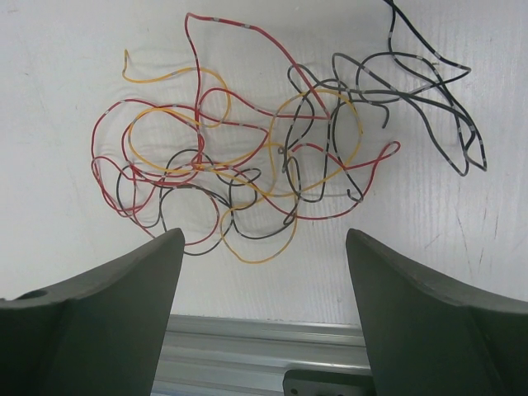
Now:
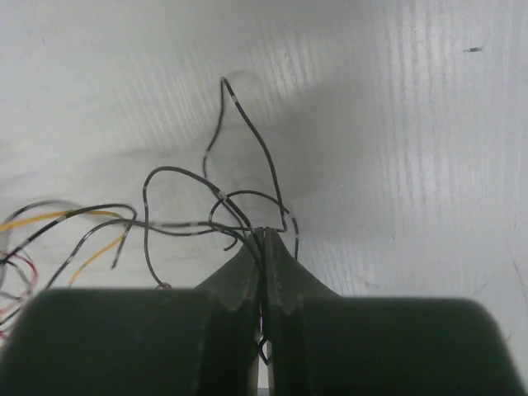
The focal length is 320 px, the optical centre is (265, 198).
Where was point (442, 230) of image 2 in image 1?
[408, 189]
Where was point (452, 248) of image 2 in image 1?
[415, 204]
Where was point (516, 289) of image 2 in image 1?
[458, 240]
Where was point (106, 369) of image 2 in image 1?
on the gripper
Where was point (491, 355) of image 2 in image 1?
on the gripper
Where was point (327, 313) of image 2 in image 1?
on the gripper
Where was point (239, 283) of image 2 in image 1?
on the gripper
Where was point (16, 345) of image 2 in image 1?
on the gripper
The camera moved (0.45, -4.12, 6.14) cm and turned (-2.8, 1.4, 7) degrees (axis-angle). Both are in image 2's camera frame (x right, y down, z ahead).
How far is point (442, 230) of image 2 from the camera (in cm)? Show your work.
In image 1: (408, 189)
Lens distortion: small
Corrected for the turn = (408, 189) rotated by (2.8, -1.4, -7) degrees = (396, 157)
Parallax in y = 157 − 230 = -73 px
Pixels from centre = 157 − 198 = -41 px
Depth = (focal length × move down − pixels from centre × move ahead) ÷ parallax = (320 × (-4.12) − (-41) × 6.14) ÷ (-73) = (-1318.4 − (-251.74)) ÷ (-73) = -1066.66 ÷ (-73) = 14.6 cm
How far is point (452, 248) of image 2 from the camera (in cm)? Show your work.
In image 1: (415, 204)
Lens distortion: small
Corrected for the turn = (415, 204) rotated by (2.8, -1.4, -7) degrees = (404, 171)
Parallax in y = 171 − 248 = -77 px
Pixels from centre = 171 − 198 = -27 px
Depth = (focal length × move down − pixels from centre × move ahead) ÷ parallax = (320 × (-4.12) − (-27) × 6.14) ÷ (-77) = (-1318.4 − (-165.78)) ÷ (-77) = -1152.62 ÷ (-77) = 15.0 cm
